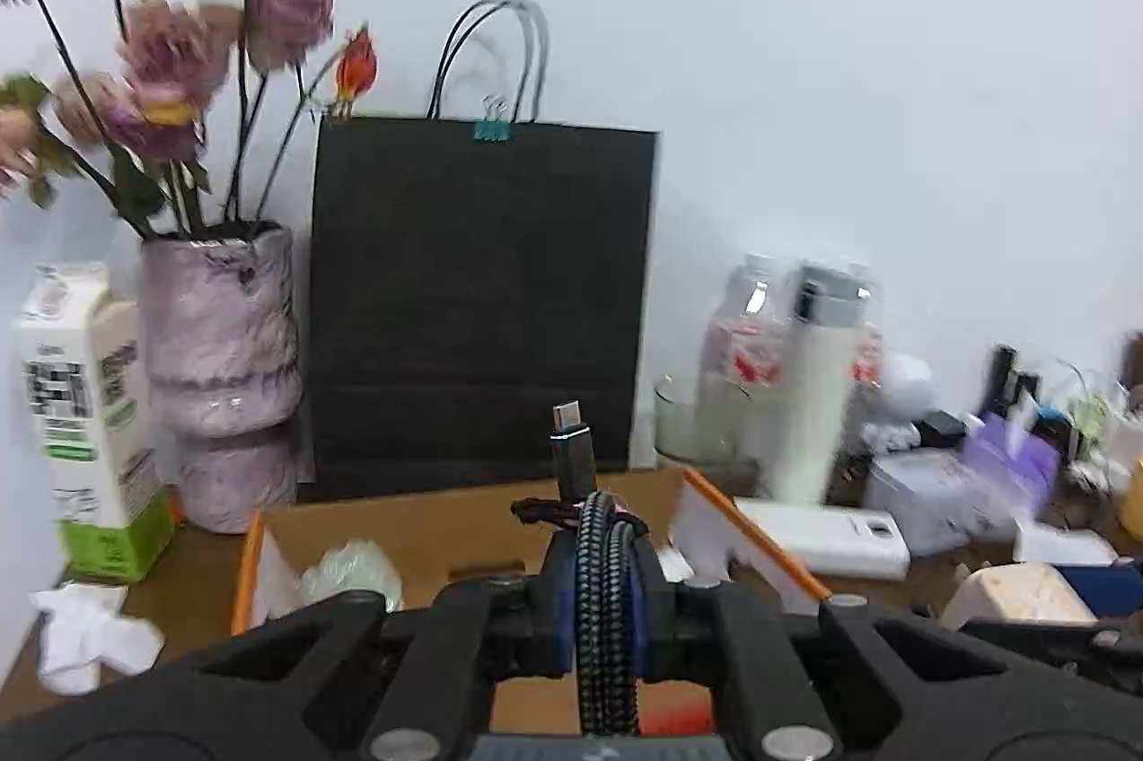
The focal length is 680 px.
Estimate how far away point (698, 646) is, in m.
0.096
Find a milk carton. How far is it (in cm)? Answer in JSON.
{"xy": [79, 338], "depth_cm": 33.9}
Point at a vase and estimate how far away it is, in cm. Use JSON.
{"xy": [218, 322], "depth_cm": 42.2}
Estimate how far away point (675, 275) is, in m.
0.641
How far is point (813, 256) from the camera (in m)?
0.672
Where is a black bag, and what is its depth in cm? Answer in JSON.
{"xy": [478, 277], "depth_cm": 48.5}
